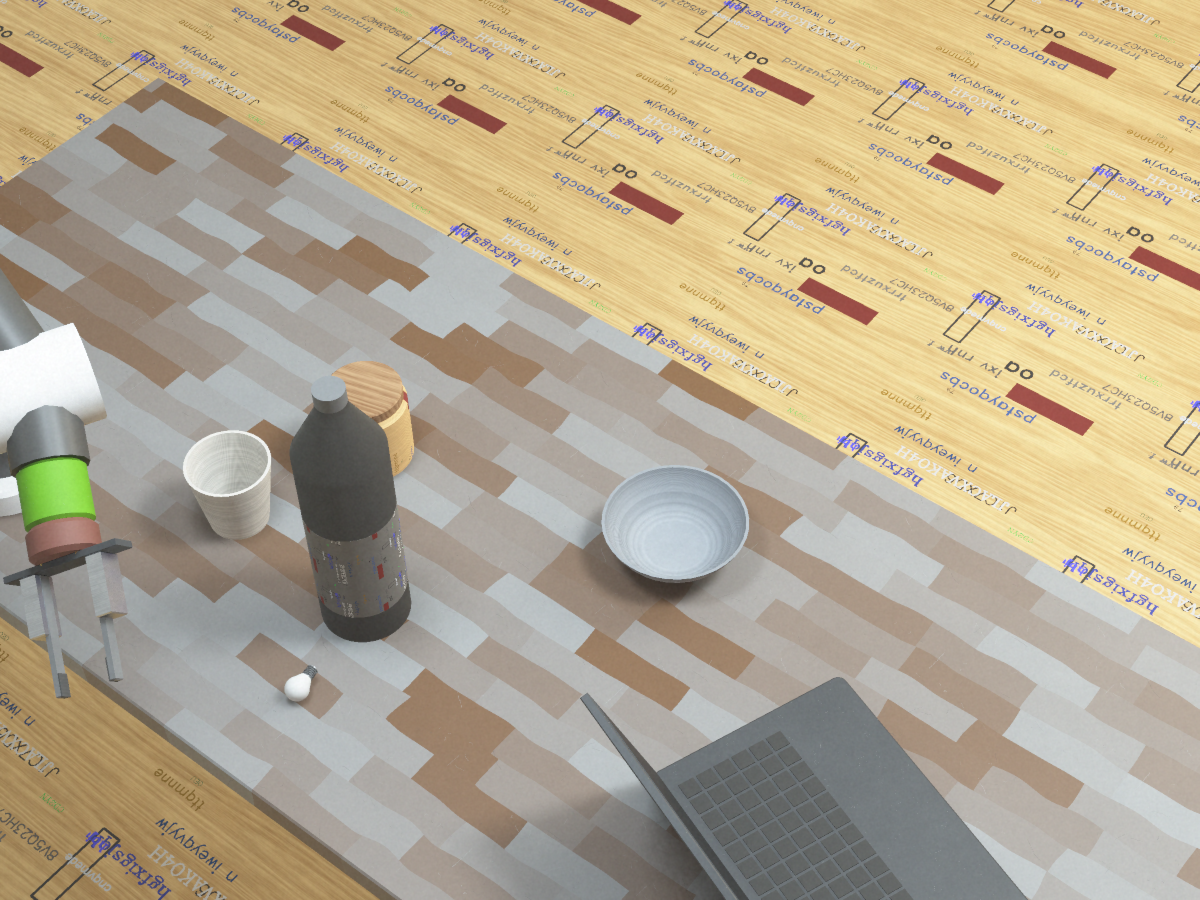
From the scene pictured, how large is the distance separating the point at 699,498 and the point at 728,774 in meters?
0.321

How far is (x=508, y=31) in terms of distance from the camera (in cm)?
374.5

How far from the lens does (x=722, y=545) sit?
6.599 ft

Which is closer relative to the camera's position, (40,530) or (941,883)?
(40,530)

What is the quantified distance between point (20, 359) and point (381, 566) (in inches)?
15.65

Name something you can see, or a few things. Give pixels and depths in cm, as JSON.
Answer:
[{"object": "cup", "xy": [228, 475], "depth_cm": 205.9}, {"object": "bowl", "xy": [675, 523], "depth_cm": 203.9}]

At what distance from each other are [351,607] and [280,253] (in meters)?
0.564

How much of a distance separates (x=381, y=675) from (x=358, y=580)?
0.346ft

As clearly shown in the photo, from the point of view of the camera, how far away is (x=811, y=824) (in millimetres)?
1799

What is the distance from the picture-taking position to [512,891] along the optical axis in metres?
1.775

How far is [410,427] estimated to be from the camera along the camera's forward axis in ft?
6.812

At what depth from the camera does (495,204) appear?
3.433 meters

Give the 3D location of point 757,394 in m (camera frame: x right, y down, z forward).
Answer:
(0.243, -0.086, 3.134)

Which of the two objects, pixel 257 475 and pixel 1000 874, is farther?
pixel 257 475

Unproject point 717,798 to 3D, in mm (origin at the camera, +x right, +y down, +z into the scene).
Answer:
(105, 312, 1818)

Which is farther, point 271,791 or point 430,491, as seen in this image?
point 430,491

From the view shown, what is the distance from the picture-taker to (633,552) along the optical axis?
201.1 cm

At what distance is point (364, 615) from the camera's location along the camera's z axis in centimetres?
192.3
